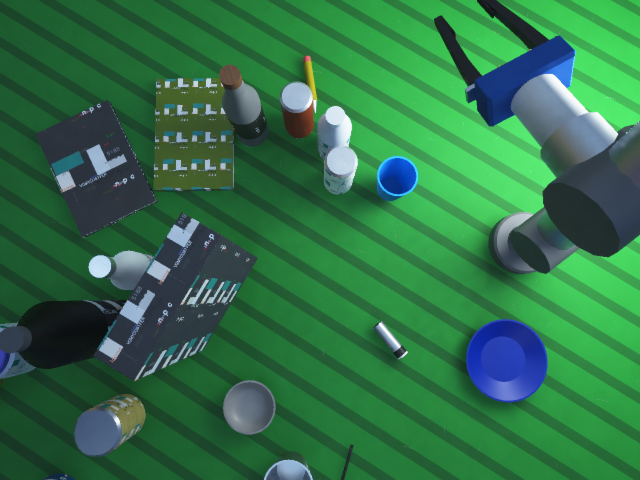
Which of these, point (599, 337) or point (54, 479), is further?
point (599, 337)

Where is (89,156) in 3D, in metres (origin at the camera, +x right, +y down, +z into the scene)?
(-0.424, -0.154, 0.889)

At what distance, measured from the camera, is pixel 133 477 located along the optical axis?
834 millimetres

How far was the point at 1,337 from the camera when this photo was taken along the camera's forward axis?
0.556 meters

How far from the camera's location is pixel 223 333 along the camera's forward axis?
0.863 meters

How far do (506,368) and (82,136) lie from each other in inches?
34.44

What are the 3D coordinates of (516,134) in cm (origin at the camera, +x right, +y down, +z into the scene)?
(36.8, -19.8, 90.5)

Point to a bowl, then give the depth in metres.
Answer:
(249,407), 0.844 metres

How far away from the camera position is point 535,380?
2.743 ft

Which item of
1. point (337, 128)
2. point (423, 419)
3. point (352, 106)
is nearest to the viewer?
point (337, 128)

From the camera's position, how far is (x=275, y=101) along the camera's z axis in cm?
91.3

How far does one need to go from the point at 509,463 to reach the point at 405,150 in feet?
1.911

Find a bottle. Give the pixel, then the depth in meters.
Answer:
(243, 107), 0.743 meters

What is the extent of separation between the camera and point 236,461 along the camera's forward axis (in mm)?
837

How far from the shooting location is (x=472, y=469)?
835 mm

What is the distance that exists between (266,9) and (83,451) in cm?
83.3

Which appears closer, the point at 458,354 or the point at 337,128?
the point at 337,128

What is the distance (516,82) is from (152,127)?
66.4 cm

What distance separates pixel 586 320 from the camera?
865 mm
